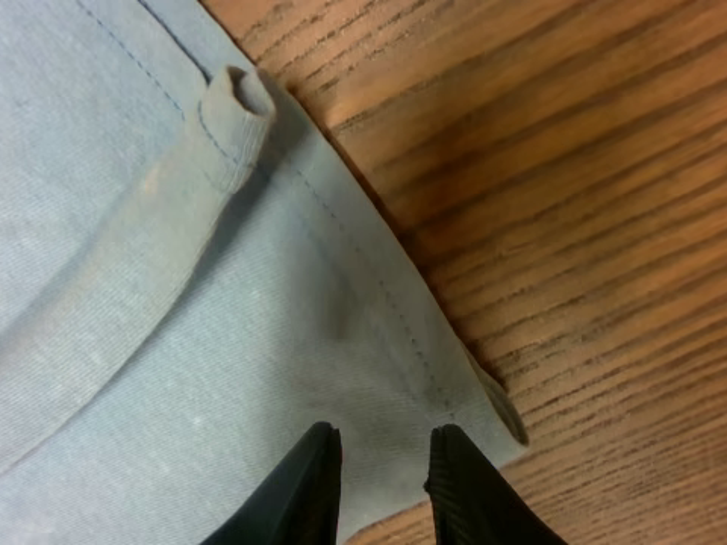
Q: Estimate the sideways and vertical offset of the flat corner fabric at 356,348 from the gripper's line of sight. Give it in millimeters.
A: 7 millimeters to the left; 3 millimeters up
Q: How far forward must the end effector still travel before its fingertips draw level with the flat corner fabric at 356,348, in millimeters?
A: 31 millimeters
